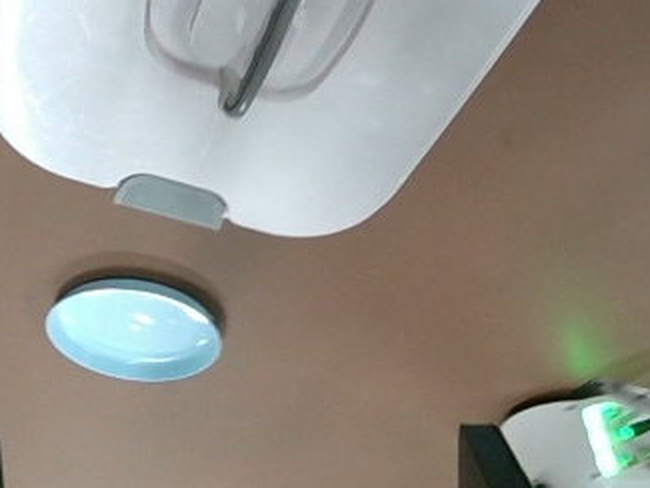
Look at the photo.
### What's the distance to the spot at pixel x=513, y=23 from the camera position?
35 cm

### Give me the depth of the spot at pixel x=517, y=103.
59 cm

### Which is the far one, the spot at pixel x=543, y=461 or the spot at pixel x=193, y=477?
the spot at pixel x=193, y=477

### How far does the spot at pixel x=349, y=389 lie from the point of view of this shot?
95 cm

